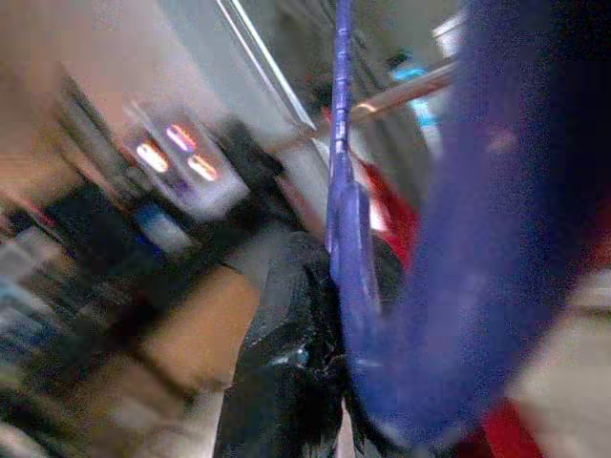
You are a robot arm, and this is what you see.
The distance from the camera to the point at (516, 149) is 5.6 centimeters.
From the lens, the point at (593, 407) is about 82.1 centimeters away.
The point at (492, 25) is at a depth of 6.1 centimeters.
